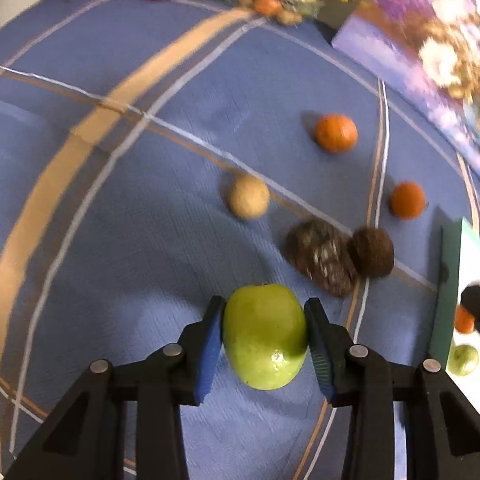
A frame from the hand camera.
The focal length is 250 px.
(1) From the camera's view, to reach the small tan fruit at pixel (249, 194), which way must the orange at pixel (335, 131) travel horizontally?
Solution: Left
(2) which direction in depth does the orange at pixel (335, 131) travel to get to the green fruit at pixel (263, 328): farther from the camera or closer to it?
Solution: Closer
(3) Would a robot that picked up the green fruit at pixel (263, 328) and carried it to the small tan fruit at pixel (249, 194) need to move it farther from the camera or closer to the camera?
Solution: Farther
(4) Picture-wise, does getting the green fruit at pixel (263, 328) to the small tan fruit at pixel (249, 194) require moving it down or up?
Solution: Up
